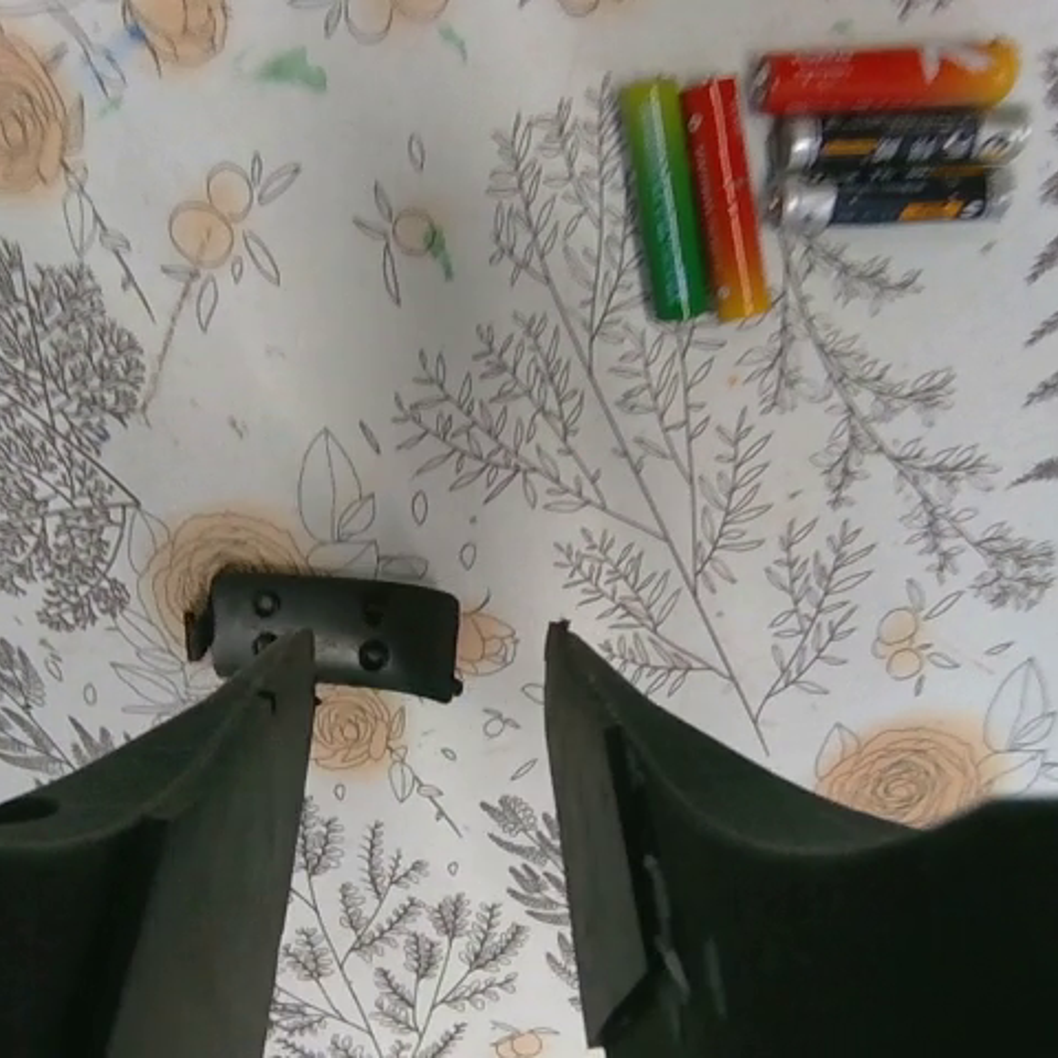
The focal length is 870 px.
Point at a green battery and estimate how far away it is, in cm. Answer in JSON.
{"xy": [668, 225], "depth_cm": 15.9}
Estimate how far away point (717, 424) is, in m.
0.182
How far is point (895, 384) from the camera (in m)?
0.179
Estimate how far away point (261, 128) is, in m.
0.163
